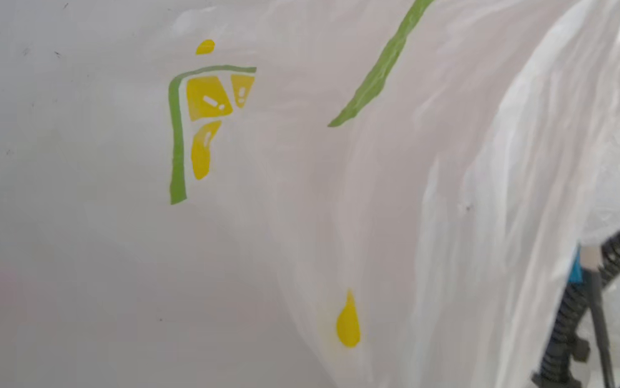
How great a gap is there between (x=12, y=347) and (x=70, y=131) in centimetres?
12.8

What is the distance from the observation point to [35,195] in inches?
12.30

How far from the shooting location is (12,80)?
33.5 centimetres

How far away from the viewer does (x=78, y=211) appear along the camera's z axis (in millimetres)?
316

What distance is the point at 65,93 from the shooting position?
0.342 meters

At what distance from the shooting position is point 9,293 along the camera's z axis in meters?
0.291

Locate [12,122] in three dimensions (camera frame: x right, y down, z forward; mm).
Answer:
(-189, -46, 325)

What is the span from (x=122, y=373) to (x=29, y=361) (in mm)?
46

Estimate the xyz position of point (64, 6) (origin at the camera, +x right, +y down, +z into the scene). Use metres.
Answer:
(-0.183, -0.137, 0.366)

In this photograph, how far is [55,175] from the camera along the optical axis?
1.048 feet

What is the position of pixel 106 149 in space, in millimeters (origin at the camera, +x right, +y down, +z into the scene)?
(-137, -31, 334)

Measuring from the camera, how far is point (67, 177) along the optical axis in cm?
32.1

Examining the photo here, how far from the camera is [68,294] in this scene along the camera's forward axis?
0.297 meters

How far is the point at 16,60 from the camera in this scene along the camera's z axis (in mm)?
341
